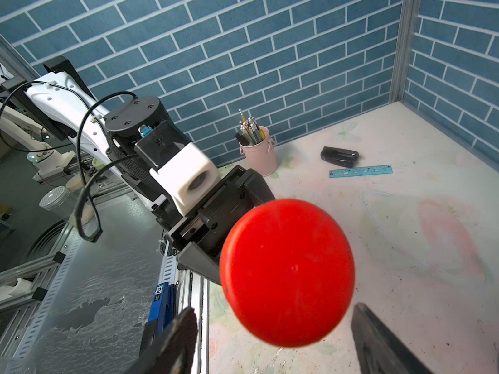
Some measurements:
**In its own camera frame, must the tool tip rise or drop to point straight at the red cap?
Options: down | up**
up

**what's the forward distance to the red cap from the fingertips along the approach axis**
1.0 cm

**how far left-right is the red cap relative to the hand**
0.8 cm to the right

